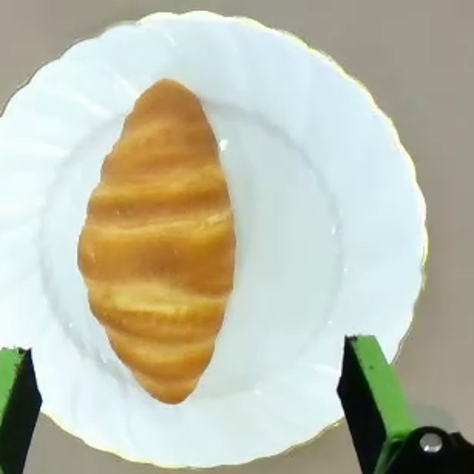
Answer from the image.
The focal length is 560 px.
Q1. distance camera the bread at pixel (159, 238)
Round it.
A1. 22 centimetres.

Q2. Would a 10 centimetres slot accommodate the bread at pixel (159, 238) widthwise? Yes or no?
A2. Yes.

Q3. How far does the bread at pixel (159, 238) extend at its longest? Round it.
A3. 14 centimetres.

